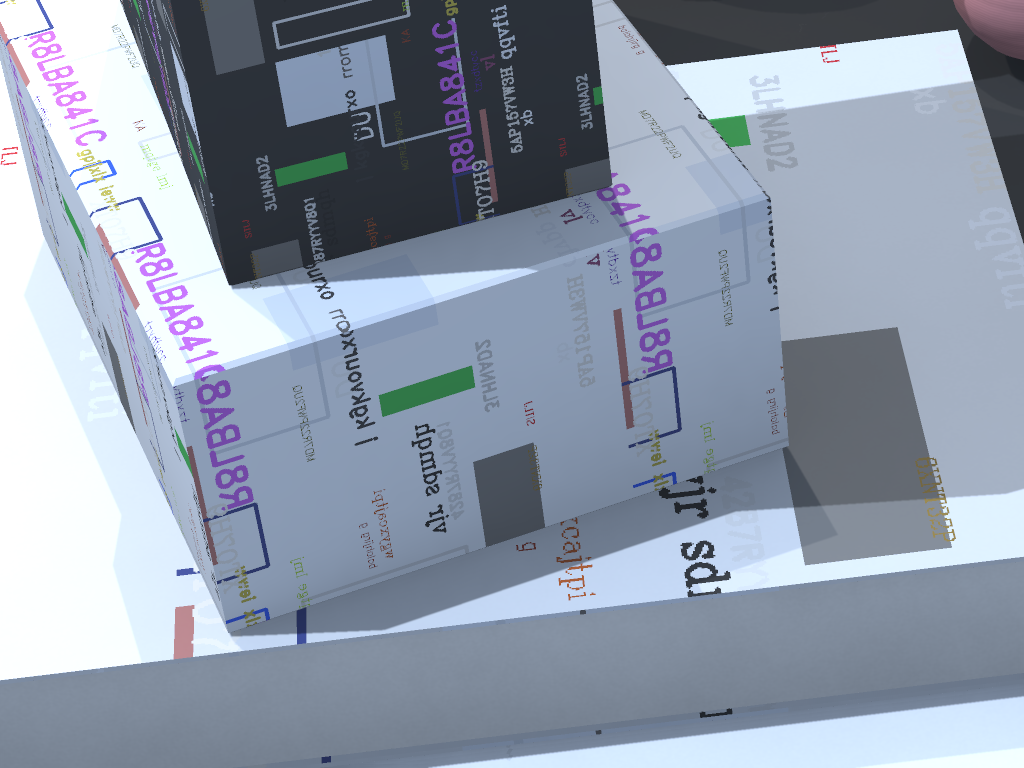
What depth does the camera see the box at pixel (405, 342) at?
A) 787 mm
B) 521 mm
Answer: B)
Assess if the surface at (315, 610) is at a larger distance from the camera than the surface at (746, 162).
A) No
B) Yes
Answer: A)
Let me know the depth of the surface at (755, 758).
A) 550 mm
B) 269 mm
Answer: A)
Is the surface at (477, 587) nearer than 1000 mm to the camera or not?
A) No
B) Yes
Answer: B)
How long would a straight line from the box at pixel (405, 342) to the surface at (423, 214) be?
A) 22 mm
B) 10 mm
Answer: A)
I'd like the distance from the camera to the surface at (423, 214).
A) 298 mm
B) 168 mm
C) 95 mm
D) 528 mm
Answer: D)
